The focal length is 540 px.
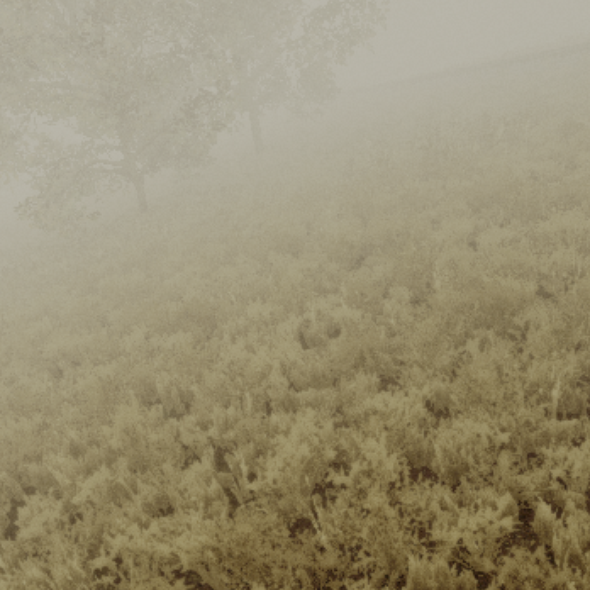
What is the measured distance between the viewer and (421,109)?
76.6 feet

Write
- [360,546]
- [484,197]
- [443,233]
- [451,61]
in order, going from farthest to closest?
1. [451,61]
2. [484,197]
3. [443,233]
4. [360,546]

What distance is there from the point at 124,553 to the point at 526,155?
11.7 metres

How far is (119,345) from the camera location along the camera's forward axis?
25.8ft

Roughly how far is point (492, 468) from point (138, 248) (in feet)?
33.5

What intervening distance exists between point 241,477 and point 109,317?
5.32m

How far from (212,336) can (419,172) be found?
8102mm

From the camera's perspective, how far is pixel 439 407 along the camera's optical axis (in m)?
5.51

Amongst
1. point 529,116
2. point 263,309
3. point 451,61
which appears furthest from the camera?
point 451,61

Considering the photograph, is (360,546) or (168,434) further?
(168,434)

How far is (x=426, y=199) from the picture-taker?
1218 centimetres

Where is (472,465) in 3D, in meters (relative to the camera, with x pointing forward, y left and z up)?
(4.55, -1.42, -1.40)

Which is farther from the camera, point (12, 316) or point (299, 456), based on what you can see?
point (12, 316)

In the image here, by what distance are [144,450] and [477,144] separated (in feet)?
41.6

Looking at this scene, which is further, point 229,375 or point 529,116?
point 529,116

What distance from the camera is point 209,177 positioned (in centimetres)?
2393

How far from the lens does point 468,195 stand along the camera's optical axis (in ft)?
33.9

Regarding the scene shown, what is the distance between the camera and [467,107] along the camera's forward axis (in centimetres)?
2067

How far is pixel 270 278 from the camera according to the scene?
31.2 ft

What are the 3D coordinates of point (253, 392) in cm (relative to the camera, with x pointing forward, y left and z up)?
(597, 49, -110)

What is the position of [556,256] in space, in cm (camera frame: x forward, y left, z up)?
(689, -308, 43)
